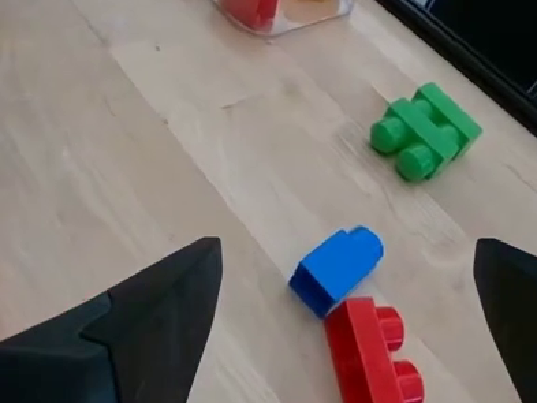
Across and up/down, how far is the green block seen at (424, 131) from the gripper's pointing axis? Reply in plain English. To center the green block seen at (424, 131) on the tool axis, the gripper moves 8.2 cm to the right and 3.5 cm down.
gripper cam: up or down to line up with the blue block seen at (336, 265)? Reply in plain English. In this camera frame, the fingers aim at the blue block seen at (336, 265) once they move down.
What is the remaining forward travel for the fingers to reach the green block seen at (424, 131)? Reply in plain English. To be level with the green block seen at (424, 131), the gripper must still advance 24.8 cm.
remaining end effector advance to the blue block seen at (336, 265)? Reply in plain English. To be level with the blue block seen at (336, 265), the gripper must still advance 13.1 cm.
